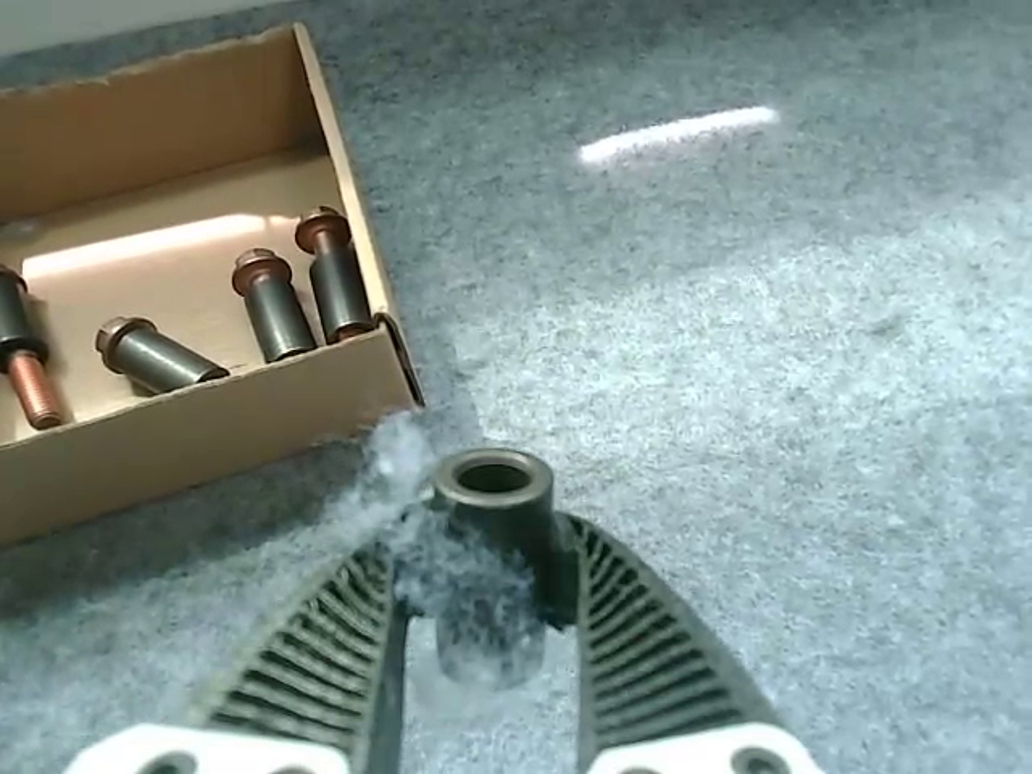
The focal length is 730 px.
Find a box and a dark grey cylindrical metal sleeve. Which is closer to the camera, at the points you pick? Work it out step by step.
Box: at (152, 170), depth: about 29.9 cm
Dark grey cylindrical metal sleeve: at (278, 321), depth: about 24.2 cm
Compare the depths: 24.2 < 29.9
Answer: dark grey cylindrical metal sleeve
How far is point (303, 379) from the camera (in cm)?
20.3
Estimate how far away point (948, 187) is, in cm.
28.2
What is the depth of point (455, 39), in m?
0.35
